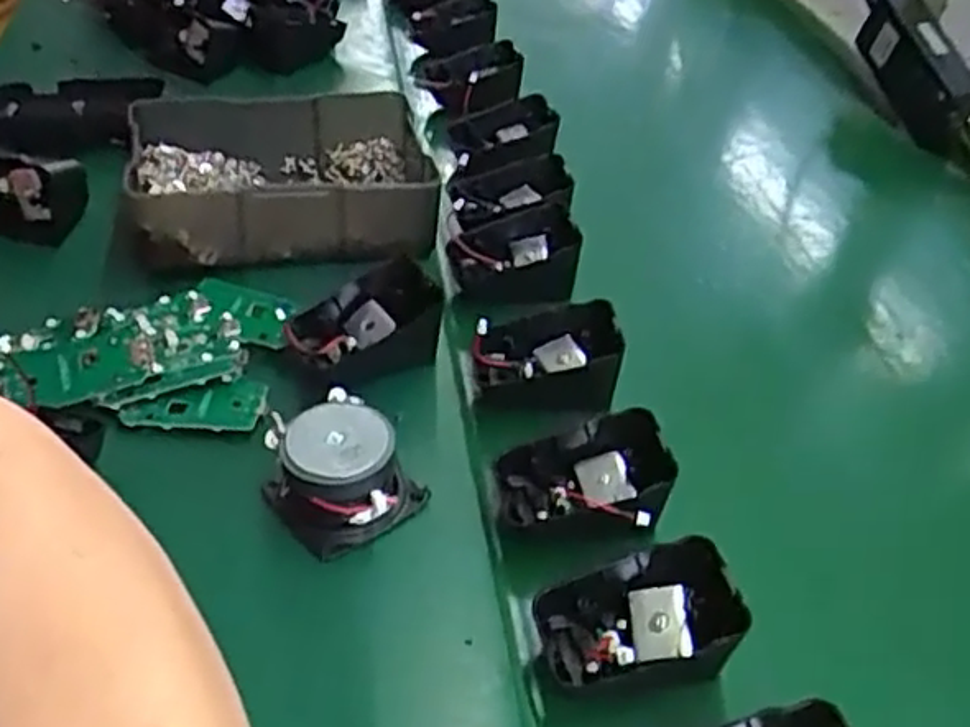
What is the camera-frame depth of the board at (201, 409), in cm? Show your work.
Edge pixels: (118, 410), (266, 409)
True size parallel to the image plane ≈ 6.6 cm
Apparent size = √((266 − 118)² + (410 − 409)²) = 148 px
Focal length ≈ 960 px
Depth = focal length × true size ÷ apparent size = 960 × 6.6 ÷ 148 = 42.8 cm
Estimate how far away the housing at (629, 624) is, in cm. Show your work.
Edge pixels: (539, 661), (748, 606)
True size parallel to the image plane ≈ 7.7 cm
Apparent size = √((748 − 539)² + (661 − 606)²) = 216 px
Depth = focal length × true size ÷ apparent size = 960 × 7.7 ÷ 216 = 34.2 cm
